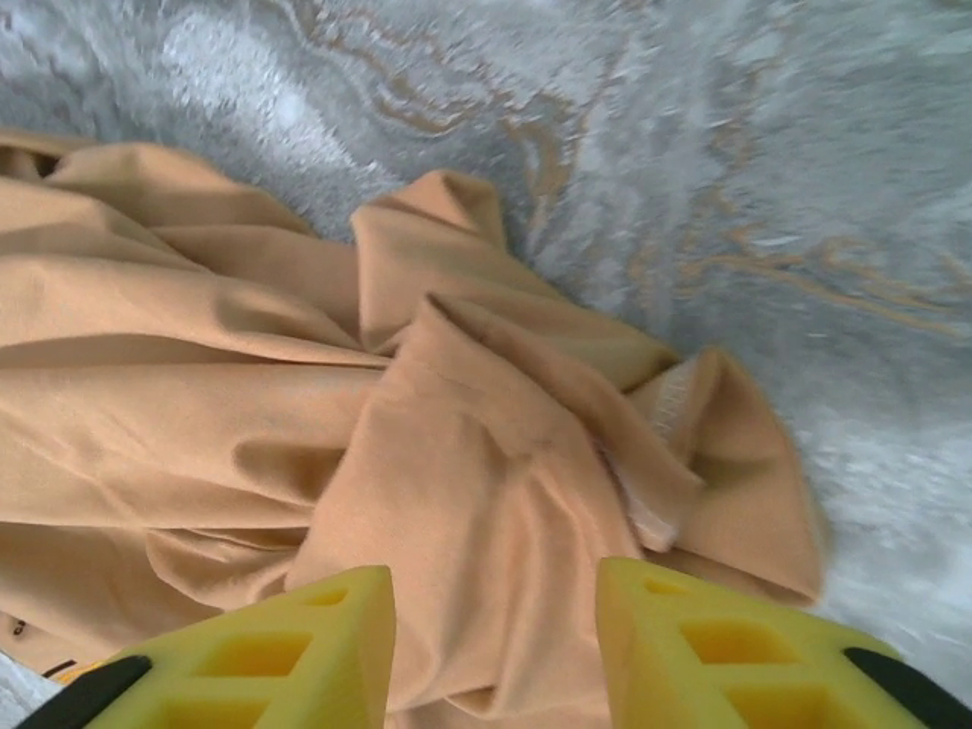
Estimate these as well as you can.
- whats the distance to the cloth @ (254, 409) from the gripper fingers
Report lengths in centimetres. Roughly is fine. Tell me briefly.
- 8 centimetres in a straight line.
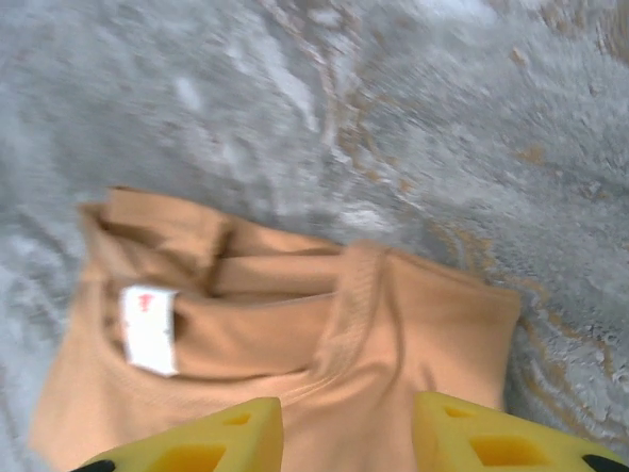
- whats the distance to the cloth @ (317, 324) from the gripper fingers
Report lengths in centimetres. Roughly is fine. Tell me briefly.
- 6 centimetres in a straight line.
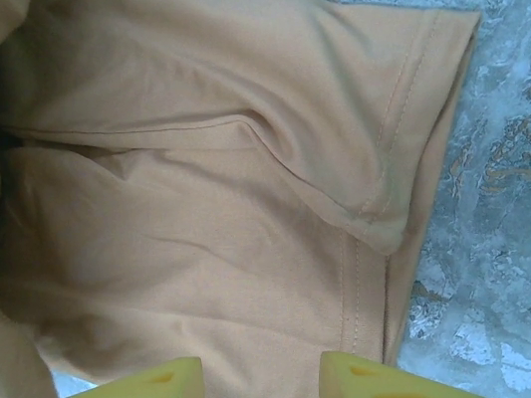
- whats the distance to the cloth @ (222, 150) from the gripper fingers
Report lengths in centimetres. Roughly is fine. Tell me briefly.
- 11 centimetres in a straight line.
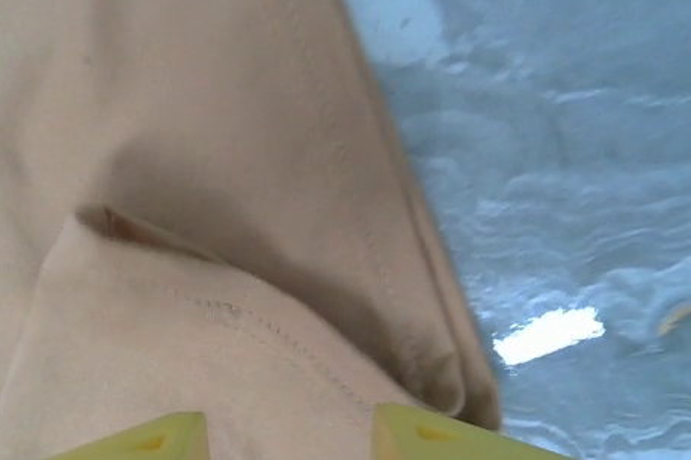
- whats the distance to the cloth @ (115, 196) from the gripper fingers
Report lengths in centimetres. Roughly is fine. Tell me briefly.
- 9 centimetres in a straight line.
